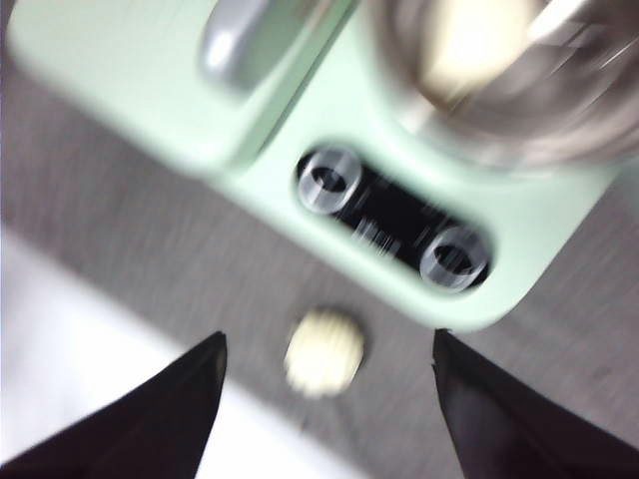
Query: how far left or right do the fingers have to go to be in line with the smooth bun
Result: right by 61 millimeters
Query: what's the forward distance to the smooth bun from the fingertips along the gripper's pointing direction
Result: ~111 millimeters
